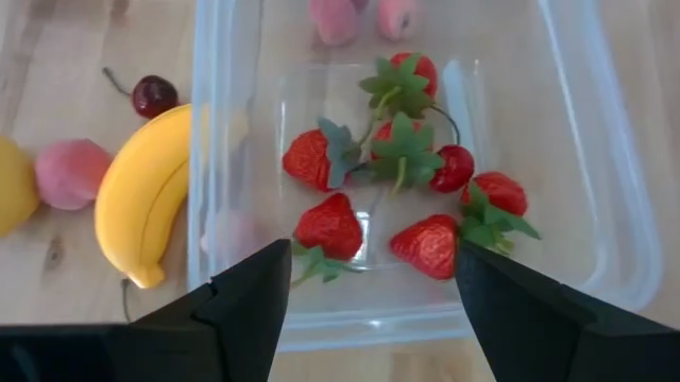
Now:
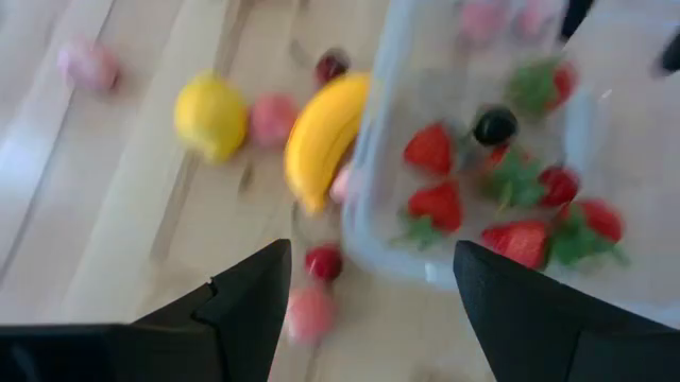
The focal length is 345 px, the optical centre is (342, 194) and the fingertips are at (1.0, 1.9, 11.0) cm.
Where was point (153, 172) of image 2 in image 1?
out of view
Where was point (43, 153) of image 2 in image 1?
out of view
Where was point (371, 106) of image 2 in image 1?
[198, 147]
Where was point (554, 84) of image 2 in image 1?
[418, 75]
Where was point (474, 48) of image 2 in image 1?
[332, 46]
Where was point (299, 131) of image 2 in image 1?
[105, 188]
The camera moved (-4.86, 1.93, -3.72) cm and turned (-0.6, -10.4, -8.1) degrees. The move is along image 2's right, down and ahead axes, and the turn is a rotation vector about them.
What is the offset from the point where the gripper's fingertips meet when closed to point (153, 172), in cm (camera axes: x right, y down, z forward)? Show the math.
In image 1: out of view, so can't triangulate
Depth ≈ 23.4 cm
Right of the camera ≈ -13.0 cm
Down from the camera ≈ -1.5 cm
Offset = (right, down, depth) - fingertips = (-13.0, -1.5, 23.4) - (1.0, 1.9, 11.0) = (-14.0, -3.4, 12.4) cm
Between the fingers? no
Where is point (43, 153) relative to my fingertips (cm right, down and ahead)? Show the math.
In image 1: out of view, so can't triangulate
Depth ≈ 24.1 cm
Right of the camera ≈ -21.2 cm
Down from the camera ≈ -2.9 cm
Offset = (right, down, depth) - fingertips = (-21.2, -2.9, 24.1) - (1.0, 1.9, 11.0) = (-22.2, -4.8, 13.1) cm
Between the fingers? no
